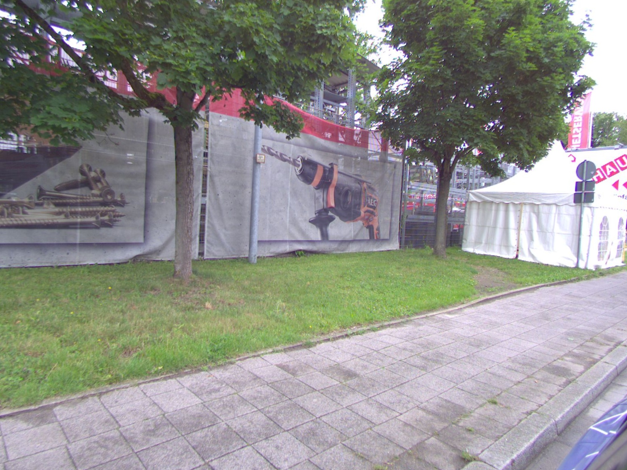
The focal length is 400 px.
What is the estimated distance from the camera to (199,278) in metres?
6.66

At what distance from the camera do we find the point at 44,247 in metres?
6.92

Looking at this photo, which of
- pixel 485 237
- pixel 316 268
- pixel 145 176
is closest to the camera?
pixel 145 176

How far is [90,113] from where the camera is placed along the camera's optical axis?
4.31m

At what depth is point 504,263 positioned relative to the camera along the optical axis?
12.7 metres

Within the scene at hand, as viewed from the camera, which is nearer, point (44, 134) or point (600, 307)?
point (44, 134)

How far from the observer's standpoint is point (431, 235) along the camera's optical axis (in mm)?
17238

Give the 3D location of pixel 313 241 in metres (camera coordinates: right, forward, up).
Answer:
(-0.01, 11.61, -0.18)

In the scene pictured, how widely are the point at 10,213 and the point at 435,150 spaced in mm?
10868

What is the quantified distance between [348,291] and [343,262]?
3138 mm

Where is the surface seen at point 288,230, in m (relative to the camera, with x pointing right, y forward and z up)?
(-0.69, 10.98, 0.11)

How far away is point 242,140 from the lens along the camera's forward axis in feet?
32.0

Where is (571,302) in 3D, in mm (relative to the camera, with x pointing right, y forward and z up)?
(4713, 7840, -1188)

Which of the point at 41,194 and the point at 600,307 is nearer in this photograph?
the point at 41,194

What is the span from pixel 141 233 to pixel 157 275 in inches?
66.4

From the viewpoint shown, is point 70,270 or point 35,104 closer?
point 35,104

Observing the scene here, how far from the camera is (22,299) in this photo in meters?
4.50

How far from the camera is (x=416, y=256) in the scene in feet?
39.5

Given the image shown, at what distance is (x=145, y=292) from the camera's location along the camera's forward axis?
5742 millimetres

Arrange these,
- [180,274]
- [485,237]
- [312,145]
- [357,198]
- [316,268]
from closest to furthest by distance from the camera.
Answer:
[180,274] → [316,268] → [312,145] → [357,198] → [485,237]

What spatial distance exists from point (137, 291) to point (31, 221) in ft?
9.37

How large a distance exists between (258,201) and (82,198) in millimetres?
3722

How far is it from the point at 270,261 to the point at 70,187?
183 inches
